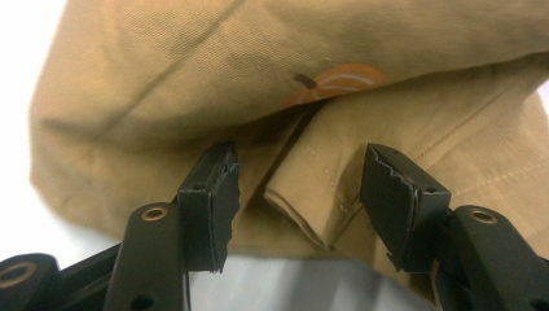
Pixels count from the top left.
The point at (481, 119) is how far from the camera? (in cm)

The point at (481, 119) sits about 10.0 centimeters away.

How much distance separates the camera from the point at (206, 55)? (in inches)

I'd say 2.8 inches.

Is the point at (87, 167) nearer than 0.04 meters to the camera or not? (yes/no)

no

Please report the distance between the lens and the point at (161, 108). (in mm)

78 millimeters from the camera.

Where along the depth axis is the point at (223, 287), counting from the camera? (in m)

It's roughly 0.106 meters from the lens.

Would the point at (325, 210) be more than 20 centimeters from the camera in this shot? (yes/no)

no

